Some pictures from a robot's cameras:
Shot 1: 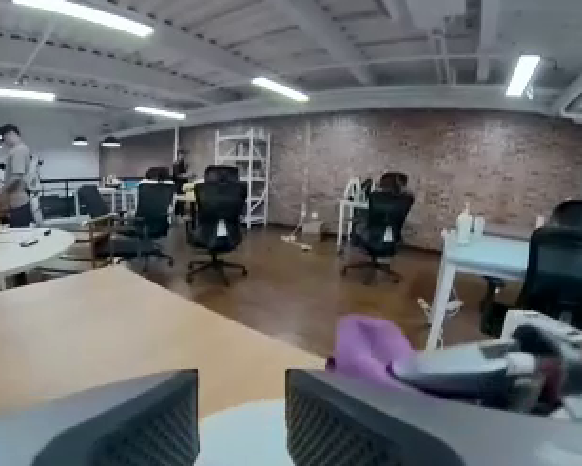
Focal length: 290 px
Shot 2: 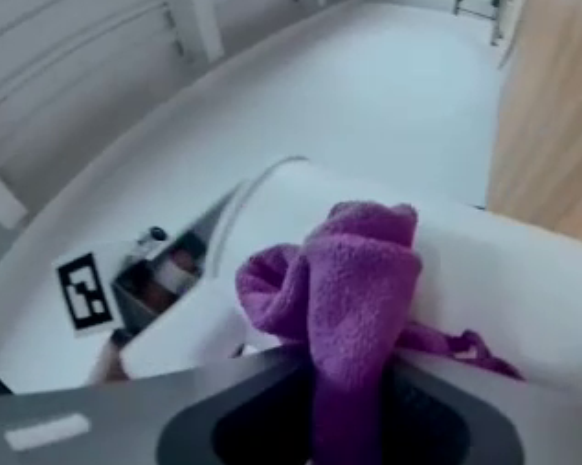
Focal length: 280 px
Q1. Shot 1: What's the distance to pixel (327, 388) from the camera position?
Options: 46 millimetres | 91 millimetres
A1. 91 millimetres

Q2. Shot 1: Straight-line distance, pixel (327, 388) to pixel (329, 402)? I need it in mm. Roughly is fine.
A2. 6 millimetres.

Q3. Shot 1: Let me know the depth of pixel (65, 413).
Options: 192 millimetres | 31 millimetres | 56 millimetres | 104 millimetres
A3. 56 millimetres

